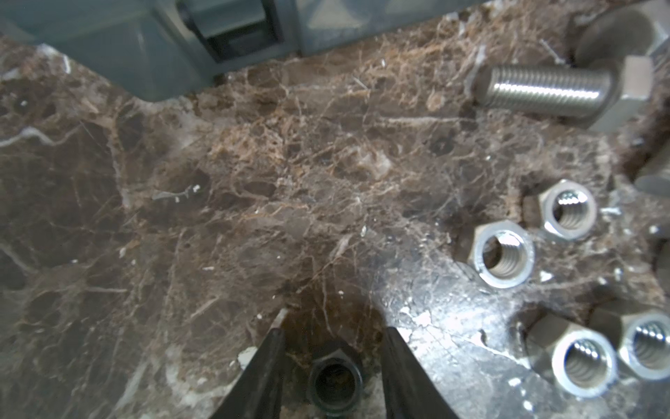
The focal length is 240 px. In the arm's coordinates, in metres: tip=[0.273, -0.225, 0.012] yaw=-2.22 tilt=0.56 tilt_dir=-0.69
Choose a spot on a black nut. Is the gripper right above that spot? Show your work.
Black nut: pixel (335, 377)
Going straight down, the gripper lands at: (332, 341)
Error right in the image ≈ 0.001 m
Error up in the image ≈ -0.015 m
Image right, in the arm's axes = (cos(yaw), sin(yaw)) = (cos(-2.22), sin(-2.22)) = (-0.605, -0.797)
Image up, in the arm's axes = (-sin(yaw), cos(yaw)) = (0.797, -0.605)
Move = error right × image right + error up × image up = 0.001 × (-0.605, -0.797) + (-0.015) × (0.797, -0.605) = (-0.013, 0.008) m
New position = tip + move = (0.273, -0.225) + (-0.013, 0.008) = (0.260, -0.217) m
Length of the move = √((-0.013)² + 0.008²) = 0.015 m
Lined up (within 0.02 m)? 0.015 < 0.02, so yes
